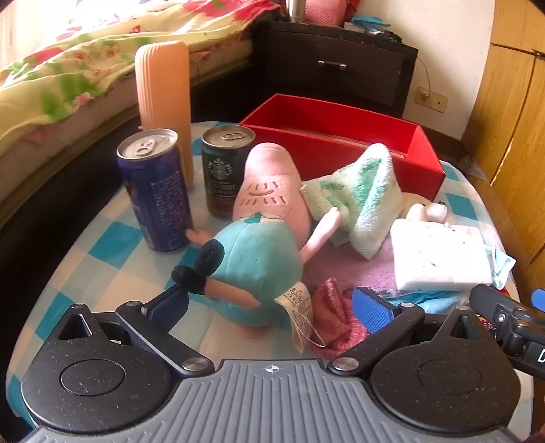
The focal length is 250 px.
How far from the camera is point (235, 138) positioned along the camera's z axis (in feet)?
0.768

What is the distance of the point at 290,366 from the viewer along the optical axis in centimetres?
6.1

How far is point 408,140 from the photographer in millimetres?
413

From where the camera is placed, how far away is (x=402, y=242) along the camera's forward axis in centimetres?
18.7

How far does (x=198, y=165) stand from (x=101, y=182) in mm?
157

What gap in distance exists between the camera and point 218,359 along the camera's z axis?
17.9cm

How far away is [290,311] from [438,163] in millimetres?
293

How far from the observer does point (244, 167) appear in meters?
0.239

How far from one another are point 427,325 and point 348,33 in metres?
0.854

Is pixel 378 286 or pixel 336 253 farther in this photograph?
pixel 336 253

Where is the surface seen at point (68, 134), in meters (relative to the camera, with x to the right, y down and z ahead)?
(-0.277, -0.131, 0.246)

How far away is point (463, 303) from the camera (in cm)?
17.6

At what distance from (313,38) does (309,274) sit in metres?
0.781

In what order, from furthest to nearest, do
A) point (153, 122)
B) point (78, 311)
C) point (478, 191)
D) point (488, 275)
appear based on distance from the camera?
point (478, 191), point (153, 122), point (488, 275), point (78, 311)

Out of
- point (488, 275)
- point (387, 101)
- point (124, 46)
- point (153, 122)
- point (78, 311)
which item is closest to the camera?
point (78, 311)

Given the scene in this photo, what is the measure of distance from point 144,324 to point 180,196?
0.150 metres

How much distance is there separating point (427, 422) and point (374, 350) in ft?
0.105

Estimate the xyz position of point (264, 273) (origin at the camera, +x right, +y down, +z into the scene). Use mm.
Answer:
(-5, 26, 157)

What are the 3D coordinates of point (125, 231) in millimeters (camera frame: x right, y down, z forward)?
(-167, 1, 259)

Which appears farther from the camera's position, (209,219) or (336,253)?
(209,219)

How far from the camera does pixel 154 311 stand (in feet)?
0.306

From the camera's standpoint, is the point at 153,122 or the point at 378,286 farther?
the point at 153,122

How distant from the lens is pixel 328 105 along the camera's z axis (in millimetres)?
421
